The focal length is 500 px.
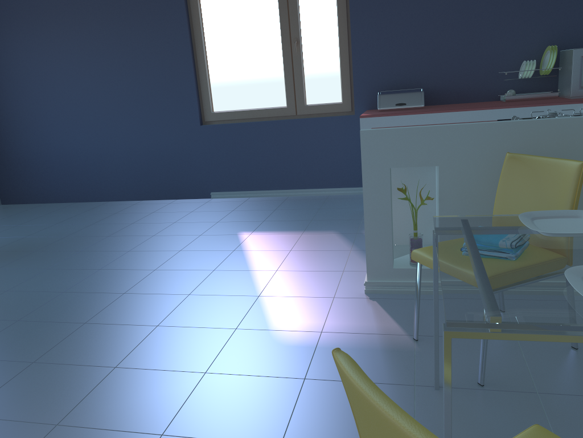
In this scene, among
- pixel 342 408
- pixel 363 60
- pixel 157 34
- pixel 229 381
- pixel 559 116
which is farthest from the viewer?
pixel 157 34

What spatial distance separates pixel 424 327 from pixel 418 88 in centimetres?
270

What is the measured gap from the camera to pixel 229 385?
1830 mm

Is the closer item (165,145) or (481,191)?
(481,191)

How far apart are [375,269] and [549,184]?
0.91 m

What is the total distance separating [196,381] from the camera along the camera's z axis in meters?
1.87

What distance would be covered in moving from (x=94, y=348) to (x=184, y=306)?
48cm

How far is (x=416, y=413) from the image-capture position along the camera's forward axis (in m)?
1.59

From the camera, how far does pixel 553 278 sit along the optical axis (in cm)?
107

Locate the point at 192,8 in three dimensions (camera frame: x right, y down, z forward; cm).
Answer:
(-90, -190, 457)

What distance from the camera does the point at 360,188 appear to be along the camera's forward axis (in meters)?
4.61

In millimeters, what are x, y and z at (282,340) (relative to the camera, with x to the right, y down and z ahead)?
(-37, 510, 2117)

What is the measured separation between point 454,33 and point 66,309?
3.50 m

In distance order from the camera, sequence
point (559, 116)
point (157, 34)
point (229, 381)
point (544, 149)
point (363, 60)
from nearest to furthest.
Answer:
point (229, 381) < point (544, 149) < point (559, 116) < point (363, 60) < point (157, 34)

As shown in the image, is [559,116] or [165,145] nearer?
[559,116]

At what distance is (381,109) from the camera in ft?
13.4

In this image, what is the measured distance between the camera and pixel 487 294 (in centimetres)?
103

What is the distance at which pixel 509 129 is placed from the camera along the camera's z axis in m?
2.16

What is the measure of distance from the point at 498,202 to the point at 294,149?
9.29 feet

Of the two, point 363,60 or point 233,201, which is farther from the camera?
point 233,201

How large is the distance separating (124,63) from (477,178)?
3765mm

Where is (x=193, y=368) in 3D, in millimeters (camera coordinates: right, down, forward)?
(-380, 581, 1963)

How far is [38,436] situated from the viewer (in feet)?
5.39
